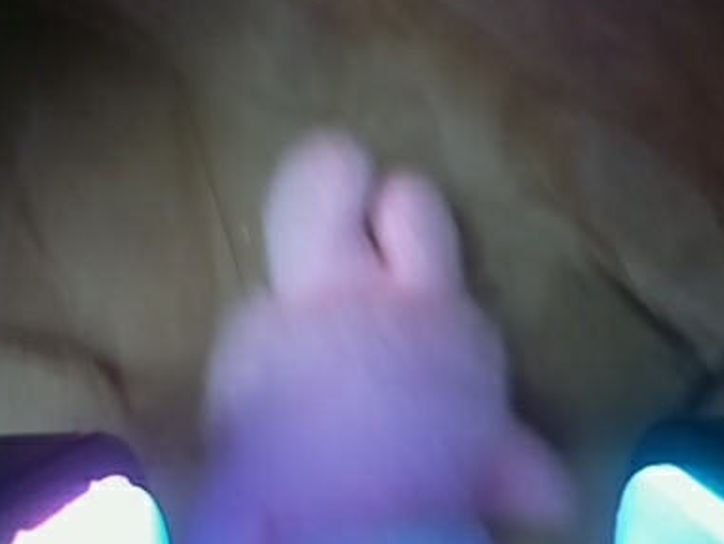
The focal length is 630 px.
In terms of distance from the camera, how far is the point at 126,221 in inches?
4.30

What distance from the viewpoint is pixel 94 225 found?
108mm

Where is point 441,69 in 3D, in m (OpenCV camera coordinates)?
(0.014, -0.035, 0.106)

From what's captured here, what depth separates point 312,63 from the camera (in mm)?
108

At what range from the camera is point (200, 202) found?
0.112 meters

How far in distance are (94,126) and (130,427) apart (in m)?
0.052

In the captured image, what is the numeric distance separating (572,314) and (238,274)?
5.9cm

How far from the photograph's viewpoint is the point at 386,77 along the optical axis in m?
0.108

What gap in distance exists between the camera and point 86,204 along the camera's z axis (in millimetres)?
108

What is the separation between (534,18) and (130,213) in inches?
2.98

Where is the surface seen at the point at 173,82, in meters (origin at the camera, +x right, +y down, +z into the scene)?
(-0.034, -0.034, 0.113)

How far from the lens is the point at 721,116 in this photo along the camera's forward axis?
9.8 centimetres

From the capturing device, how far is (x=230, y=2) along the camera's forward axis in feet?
0.349

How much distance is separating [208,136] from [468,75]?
47 mm
